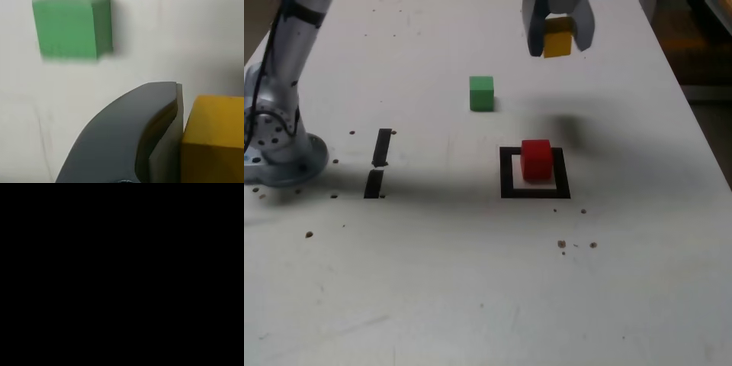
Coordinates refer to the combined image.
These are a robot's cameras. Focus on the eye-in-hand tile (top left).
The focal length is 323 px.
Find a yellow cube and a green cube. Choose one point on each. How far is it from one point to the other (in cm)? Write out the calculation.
Yellow cube: pixel (240, 152), depth ≈ 11.0 cm
Green cube: pixel (73, 25), depth ≈ 20.9 cm
Gap across the image ≈ 11.5 cm
Depth gap = 20.9 − 11.0 = 9.9 cm
Distance = √(gap across the image² + depth gap²) = √(11.5² + 9.9²) = 15.2 cm
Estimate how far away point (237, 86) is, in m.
0.260
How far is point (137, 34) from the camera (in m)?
0.247
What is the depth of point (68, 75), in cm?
27.0
